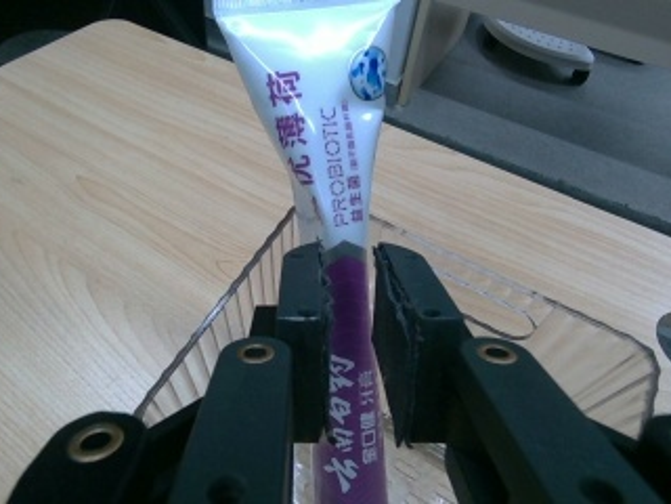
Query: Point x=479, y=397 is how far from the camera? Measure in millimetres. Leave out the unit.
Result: 65
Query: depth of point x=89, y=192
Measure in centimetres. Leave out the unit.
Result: 29.3
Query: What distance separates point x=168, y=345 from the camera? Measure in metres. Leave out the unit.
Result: 0.234
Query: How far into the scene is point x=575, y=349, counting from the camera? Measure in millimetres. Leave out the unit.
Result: 135
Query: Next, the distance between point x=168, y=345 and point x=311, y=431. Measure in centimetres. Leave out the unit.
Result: 17.5
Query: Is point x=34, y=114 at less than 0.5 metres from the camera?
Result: Yes.
